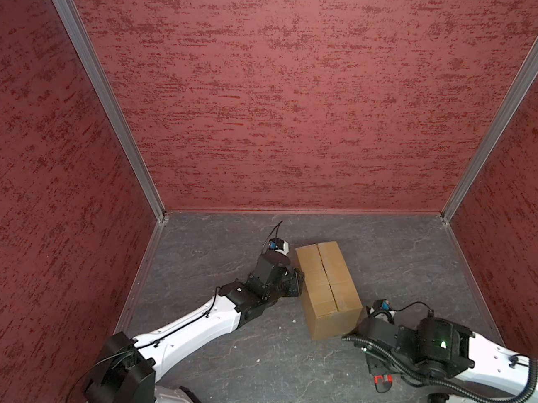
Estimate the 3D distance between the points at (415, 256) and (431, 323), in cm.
68.0
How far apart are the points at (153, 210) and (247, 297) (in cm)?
82.7
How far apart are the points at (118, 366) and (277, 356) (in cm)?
48.0
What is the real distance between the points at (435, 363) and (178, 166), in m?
1.010
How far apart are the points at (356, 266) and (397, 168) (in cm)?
38.9
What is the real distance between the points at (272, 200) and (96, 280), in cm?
66.4
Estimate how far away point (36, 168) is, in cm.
66.0
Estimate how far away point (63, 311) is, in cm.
74.1
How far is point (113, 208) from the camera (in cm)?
94.5
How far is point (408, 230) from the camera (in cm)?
118.4
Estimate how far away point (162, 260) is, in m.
1.085
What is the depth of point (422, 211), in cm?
127.0
